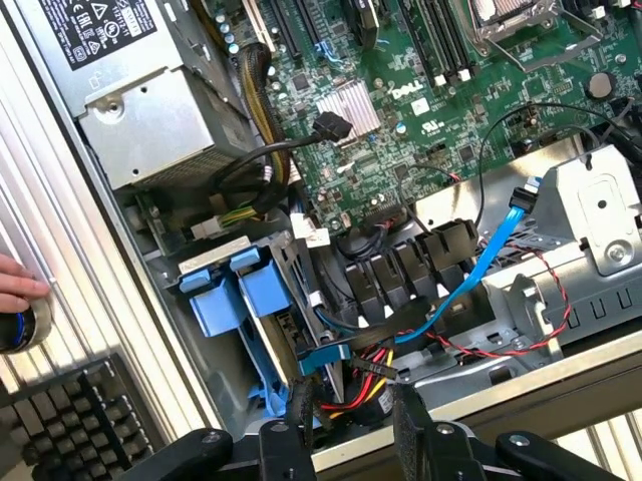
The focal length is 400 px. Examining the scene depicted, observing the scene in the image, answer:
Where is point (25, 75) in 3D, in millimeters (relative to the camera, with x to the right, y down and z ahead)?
(-284, -163, 376)

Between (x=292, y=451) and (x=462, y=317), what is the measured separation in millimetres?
226

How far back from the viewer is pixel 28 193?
0.39 metres

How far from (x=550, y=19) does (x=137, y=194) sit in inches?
14.16

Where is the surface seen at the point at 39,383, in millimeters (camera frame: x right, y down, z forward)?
(-286, 141, 397)

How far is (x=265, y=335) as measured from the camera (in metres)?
0.24

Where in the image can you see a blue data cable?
(480, 270)

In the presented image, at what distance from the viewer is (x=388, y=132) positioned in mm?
349

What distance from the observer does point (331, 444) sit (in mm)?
232

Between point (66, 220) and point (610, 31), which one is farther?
point (66, 220)

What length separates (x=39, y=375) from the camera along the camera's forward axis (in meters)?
0.41

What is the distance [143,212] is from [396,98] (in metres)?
0.23

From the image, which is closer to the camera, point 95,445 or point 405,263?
point 405,263

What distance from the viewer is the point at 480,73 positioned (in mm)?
340

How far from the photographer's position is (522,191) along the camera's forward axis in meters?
0.24

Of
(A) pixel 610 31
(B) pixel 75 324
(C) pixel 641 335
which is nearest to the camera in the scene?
(C) pixel 641 335

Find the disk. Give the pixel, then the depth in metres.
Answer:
(262, 293), 0.230 metres

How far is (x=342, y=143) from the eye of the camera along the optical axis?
1.144ft

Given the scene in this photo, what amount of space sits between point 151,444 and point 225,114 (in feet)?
1.09
